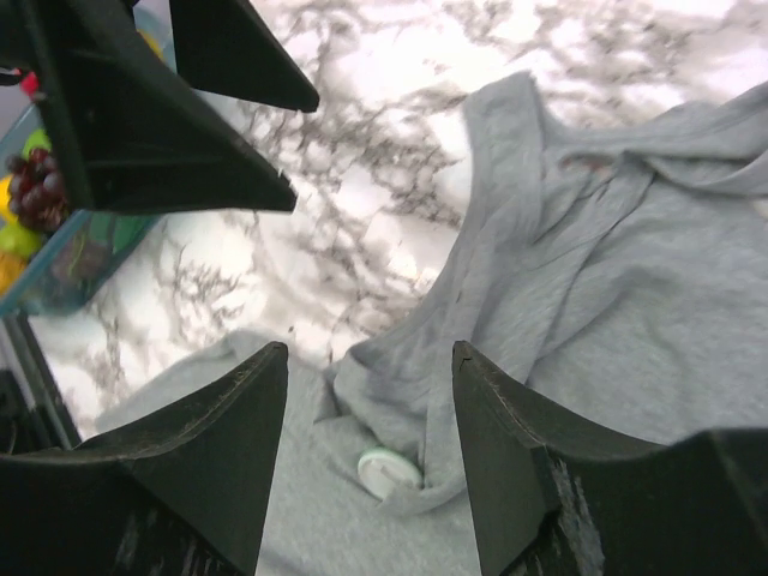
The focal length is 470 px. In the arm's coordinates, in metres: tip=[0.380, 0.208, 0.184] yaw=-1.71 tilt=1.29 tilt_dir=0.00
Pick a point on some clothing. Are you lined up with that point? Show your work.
Clothing: at (604, 275)
Spot straight below the gripper: (499, 412)
Error right in the picture ~ 0.072 m
Error up in the picture ~ 0.070 m
Picture right, in the arm's axes = (cos(yaw), sin(yaw)) = (cos(-1.71), sin(-1.71)) = (-0.139, -0.990)
Picture up, in the arm's axes = (-sin(yaw), cos(yaw)) = (0.990, -0.139)
Move = error right * picture right + error up * picture up = 0.072 * (-0.139, -0.990) + 0.070 * (0.990, -0.139) = (0.059, -0.081) m
New position = tip + move = (0.380, 0.208) + (0.059, -0.081) = (0.439, 0.127) m
Length of the move = sqrt(0.059**2 + (-0.081)**2) = 0.100 m
Lined up (within 0.02 m)? 0.100 >= 0.02, so no
